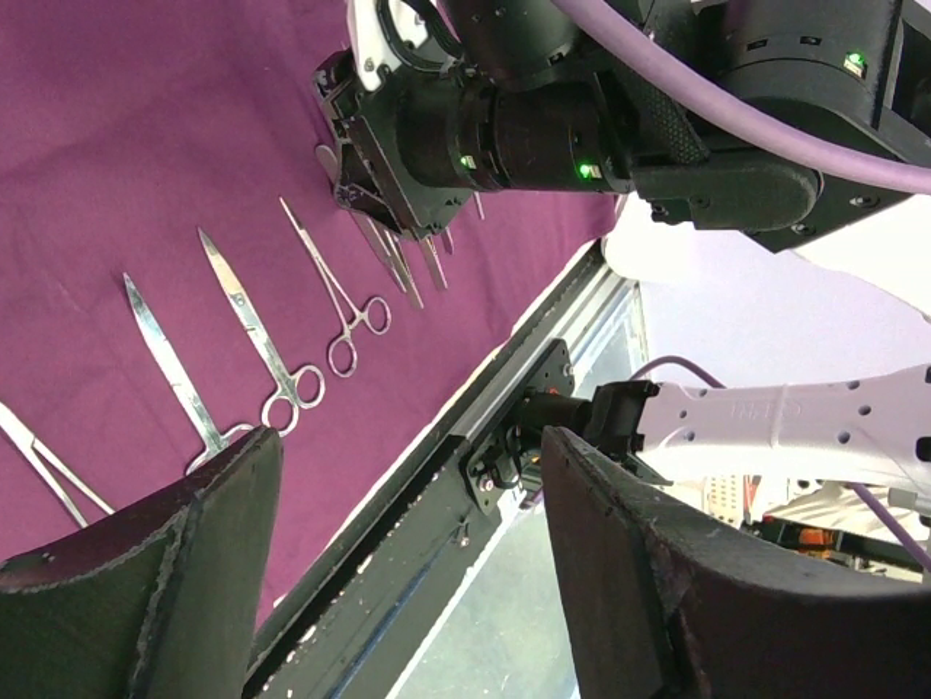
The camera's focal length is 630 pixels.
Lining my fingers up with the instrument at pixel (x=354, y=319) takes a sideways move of 38 millimetres left.
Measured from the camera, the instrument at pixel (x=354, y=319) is 427 millimetres away.
